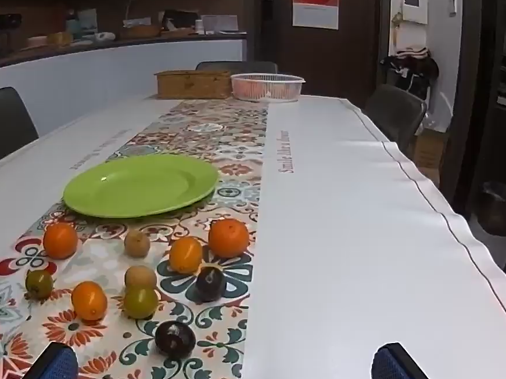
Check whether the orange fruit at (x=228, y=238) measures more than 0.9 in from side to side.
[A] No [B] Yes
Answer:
[B]
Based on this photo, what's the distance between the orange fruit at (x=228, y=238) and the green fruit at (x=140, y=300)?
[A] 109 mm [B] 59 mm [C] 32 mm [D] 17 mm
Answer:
[A]
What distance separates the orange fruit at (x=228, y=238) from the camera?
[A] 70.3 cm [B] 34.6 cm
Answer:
[B]
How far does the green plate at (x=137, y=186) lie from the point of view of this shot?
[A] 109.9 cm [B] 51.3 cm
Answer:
[B]
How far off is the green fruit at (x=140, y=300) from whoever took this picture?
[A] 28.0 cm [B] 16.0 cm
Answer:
[A]
